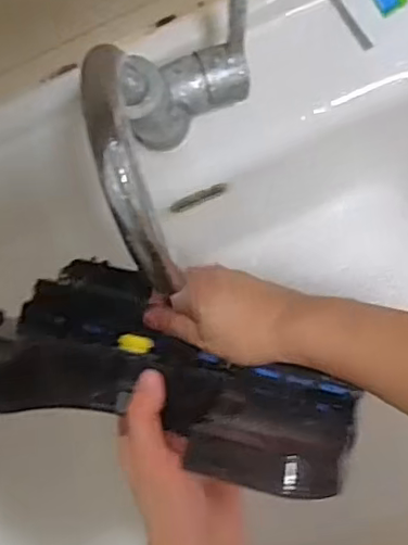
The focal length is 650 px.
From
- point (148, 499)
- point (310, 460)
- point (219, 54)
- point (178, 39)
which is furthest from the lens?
point (178, 39)

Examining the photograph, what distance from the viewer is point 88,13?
533 mm

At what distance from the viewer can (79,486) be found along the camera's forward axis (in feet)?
1.908

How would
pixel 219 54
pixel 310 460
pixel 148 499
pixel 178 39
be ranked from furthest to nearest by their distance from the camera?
pixel 178 39 → pixel 219 54 → pixel 148 499 → pixel 310 460

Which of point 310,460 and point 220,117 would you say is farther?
point 220,117

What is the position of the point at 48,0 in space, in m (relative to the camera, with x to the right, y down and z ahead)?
(-0.117, -0.204, 0.512)

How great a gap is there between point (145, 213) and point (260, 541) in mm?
319

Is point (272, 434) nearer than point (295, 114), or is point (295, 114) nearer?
point (272, 434)

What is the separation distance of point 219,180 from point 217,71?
0.112m

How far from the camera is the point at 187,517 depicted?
382 millimetres

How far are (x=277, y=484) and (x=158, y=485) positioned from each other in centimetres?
10.4

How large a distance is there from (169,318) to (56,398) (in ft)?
0.323

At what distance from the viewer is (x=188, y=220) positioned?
591 mm

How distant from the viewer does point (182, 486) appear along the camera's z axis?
1.267ft

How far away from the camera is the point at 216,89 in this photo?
49.9cm

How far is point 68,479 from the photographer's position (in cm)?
57.9

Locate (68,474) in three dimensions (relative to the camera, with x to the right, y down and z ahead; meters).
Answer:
(-0.121, 0.181, 0.579)

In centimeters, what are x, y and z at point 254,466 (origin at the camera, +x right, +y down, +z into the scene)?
(2.4, 9.2, 30.3)

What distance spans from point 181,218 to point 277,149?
104 mm

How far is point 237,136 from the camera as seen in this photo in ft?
1.870

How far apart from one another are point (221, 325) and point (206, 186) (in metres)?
0.205

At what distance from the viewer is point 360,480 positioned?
21.00 inches
